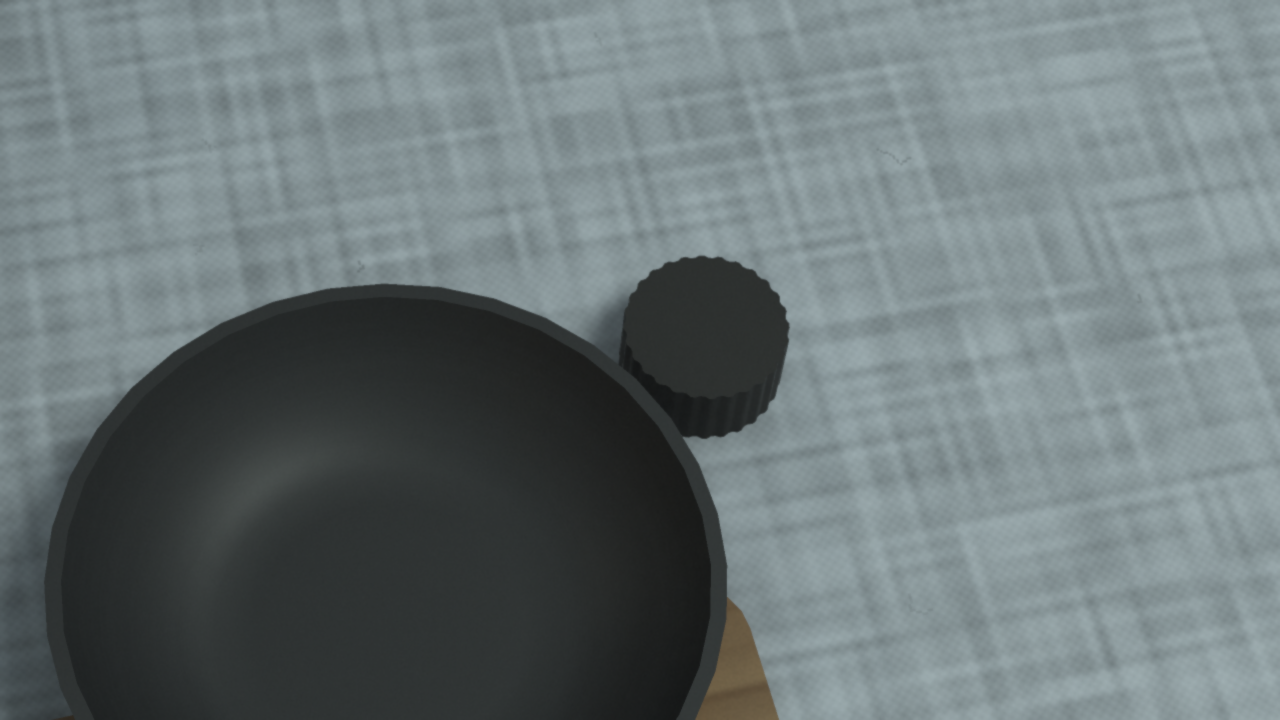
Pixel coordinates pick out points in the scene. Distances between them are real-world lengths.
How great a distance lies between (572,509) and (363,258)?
7.6 cm

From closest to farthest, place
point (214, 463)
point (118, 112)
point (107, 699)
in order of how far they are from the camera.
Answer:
point (107, 699) < point (214, 463) < point (118, 112)

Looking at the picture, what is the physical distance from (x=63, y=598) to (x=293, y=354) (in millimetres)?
68

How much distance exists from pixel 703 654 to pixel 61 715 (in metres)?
0.121

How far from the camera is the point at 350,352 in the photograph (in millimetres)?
565

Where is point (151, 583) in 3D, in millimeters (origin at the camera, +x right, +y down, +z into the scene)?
(-91, 42, 546)

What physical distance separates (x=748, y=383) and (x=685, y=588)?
0.050 metres

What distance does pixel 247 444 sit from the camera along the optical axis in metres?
0.562

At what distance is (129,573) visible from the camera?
54.3 centimetres

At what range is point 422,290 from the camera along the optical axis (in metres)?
0.563

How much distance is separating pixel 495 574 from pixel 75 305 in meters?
0.105

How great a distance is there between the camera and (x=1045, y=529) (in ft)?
1.900

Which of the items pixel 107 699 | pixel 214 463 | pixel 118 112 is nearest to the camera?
pixel 107 699

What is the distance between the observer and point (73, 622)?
526 millimetres

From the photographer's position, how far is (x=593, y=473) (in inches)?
22.08

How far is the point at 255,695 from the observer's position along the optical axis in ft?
1.779

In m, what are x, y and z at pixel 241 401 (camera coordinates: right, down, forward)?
(-0.076, 0.008, 0.560)

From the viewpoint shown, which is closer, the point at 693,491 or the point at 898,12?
the point at 693,491

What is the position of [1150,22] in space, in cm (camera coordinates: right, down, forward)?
(11.3, -7.5, 64.5)

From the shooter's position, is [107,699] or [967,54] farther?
[967,54]

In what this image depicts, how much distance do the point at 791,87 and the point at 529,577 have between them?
0.134 m

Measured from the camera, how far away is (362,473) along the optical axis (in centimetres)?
56.7
